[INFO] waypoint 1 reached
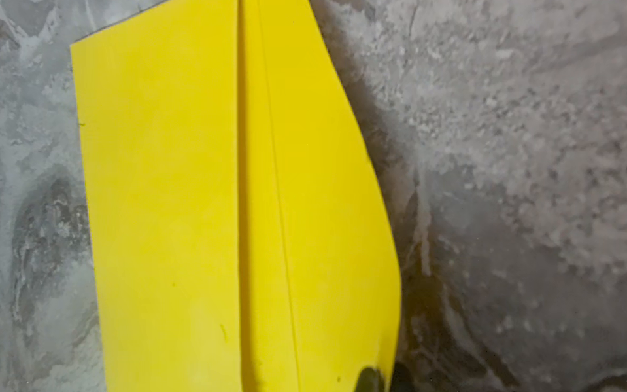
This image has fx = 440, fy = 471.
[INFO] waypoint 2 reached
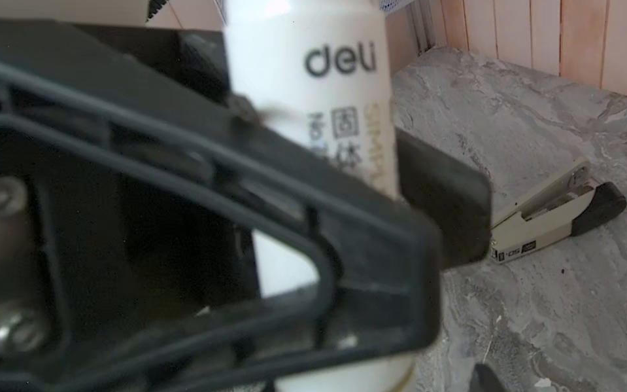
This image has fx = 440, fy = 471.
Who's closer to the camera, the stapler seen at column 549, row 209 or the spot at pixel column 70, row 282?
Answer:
spot at pixel column 70, row 282
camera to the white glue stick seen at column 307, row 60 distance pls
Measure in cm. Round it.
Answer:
6
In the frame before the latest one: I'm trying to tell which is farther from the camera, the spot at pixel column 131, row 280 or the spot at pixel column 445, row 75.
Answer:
spot at pixel column 131, row 280
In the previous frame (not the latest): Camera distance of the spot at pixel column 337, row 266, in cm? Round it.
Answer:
11
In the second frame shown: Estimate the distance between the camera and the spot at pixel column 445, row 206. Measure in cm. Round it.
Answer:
8
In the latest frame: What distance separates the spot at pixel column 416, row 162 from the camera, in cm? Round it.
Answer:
8
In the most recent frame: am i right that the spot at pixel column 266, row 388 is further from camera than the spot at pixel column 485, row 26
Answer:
nope
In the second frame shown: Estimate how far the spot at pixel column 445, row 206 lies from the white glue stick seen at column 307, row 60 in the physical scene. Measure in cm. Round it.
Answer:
4
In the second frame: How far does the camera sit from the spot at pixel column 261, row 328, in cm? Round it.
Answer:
7
